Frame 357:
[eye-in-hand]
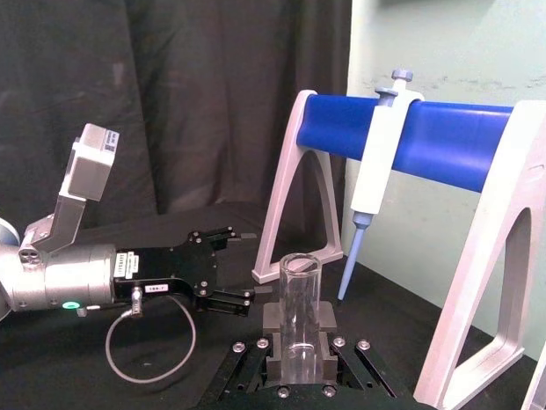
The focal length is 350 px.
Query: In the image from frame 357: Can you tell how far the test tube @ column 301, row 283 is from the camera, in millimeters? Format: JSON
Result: {"estimate_mm": 136}
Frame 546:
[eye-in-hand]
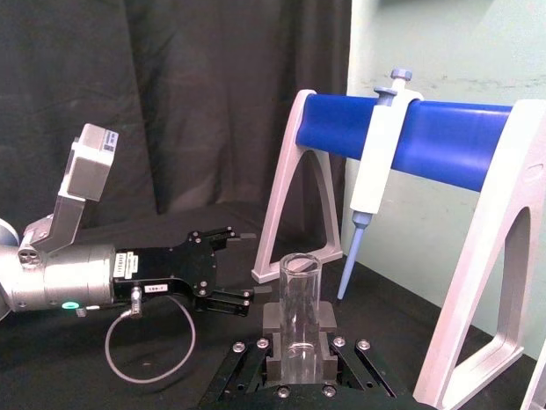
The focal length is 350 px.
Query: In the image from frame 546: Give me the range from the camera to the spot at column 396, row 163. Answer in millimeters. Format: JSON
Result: {"estimate_mm": 339}
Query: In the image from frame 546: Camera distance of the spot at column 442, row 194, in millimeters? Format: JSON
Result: {"estimate_mm": 724}
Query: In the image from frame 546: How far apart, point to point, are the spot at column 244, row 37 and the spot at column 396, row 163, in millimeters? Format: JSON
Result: {"estimate_mm": 531}
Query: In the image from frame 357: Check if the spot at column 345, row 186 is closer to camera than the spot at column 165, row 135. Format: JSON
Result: {"estimate": false}
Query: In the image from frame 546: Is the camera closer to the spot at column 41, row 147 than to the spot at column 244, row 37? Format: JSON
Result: {"estimate": true}
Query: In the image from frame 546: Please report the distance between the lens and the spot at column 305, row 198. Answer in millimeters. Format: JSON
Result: {"estimate_mm": 995}
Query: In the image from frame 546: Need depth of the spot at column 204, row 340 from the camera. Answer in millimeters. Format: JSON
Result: {"estimate_mm": 407}
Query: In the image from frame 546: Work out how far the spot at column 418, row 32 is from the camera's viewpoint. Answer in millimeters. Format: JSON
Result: {"estimate_mm": 701}
